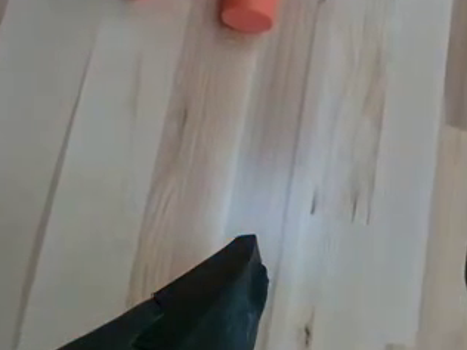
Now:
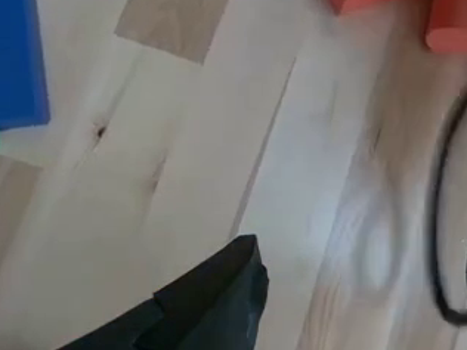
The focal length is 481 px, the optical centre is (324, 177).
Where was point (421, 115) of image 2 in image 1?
[226, 92]
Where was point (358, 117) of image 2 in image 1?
[163, 98]
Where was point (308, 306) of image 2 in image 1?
[129, 281]
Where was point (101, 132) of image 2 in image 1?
out of view
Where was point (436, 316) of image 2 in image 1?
hidden
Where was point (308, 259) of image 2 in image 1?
[125, 237]
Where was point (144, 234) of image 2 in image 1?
out of view
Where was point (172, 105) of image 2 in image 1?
out of view
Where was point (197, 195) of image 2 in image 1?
[0, 190]
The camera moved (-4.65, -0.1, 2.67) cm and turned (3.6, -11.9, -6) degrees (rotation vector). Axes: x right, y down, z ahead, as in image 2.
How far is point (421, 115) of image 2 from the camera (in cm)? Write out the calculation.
Match in image 1: (226, 92)
Lens distortion: small
Without the rotation = (226, 92) rotated by (-3.6, 11.9, 6) degrees = (335, 120)
Disparity in x = 335 − 421 = -86 px
Pixels from centre = 335 − 324 = 11 px
Depth = (focal length × move right − pixels from centre × move ahead) / disparity = (481 × (-4.65) − 11 × 2.67) / (-86) = (-2236.65 − 29.37) / (-86) = -2266.02 / (-86) = 26.3 cm
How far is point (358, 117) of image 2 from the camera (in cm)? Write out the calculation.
Match in image 1: (163, 98)
Lens distortion: small
Without the rotation = (163, 98) rotated by (-3.6, 11.9, 6) degrees = (276, 121)
Disparity in x = 276 − 358 = -82 px
Pixels from centre = 276 − 324 = -48 px
Depth = (focal length × move right − pixels from centre × move ahead) / disparity = (481 × (-4.65) − (-48) × 2.67) / (-82) = (-2236.65 − (-128.16)) / (-82) = -2108.49 / (-82) = 25.7 cm
